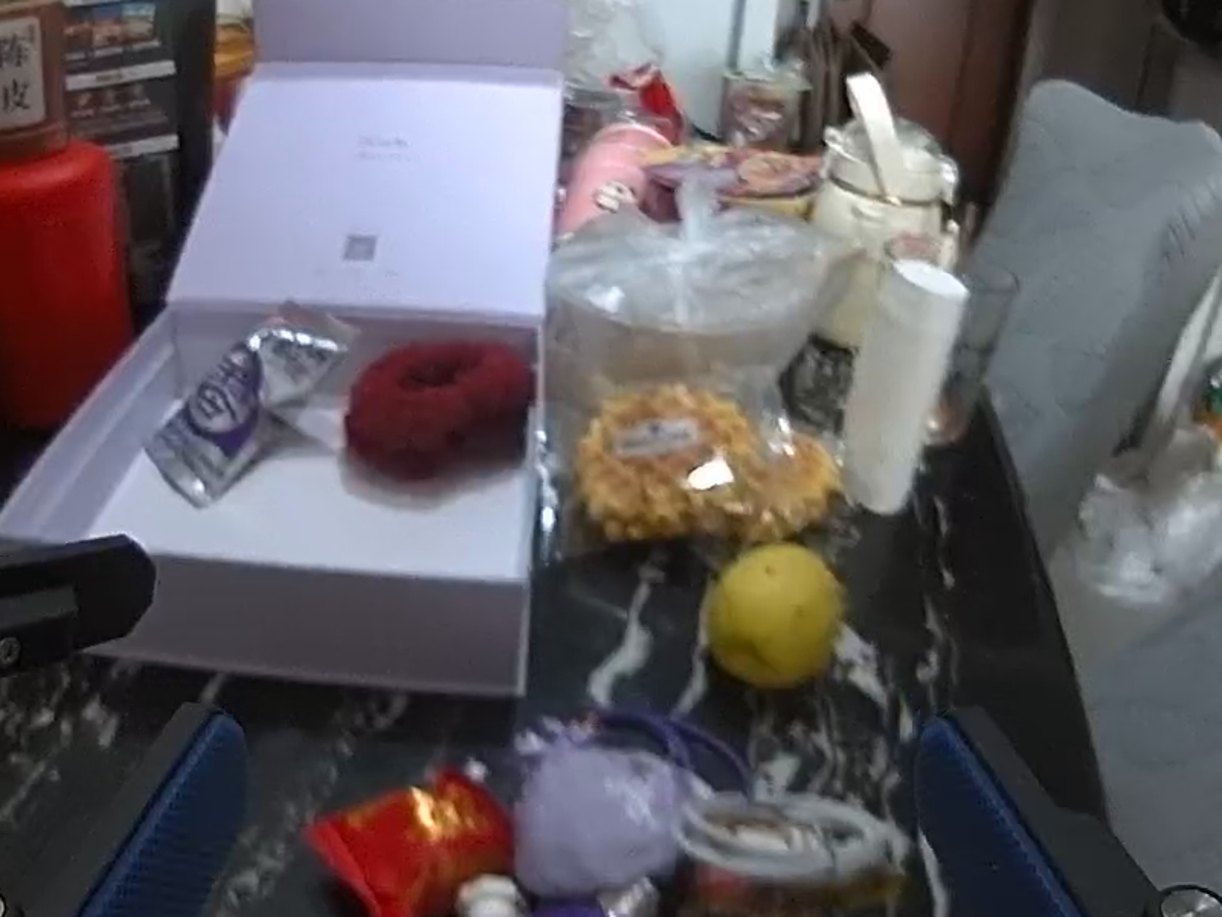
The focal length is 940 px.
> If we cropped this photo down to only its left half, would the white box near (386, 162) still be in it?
Yes.
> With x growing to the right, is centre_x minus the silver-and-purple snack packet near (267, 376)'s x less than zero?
No.
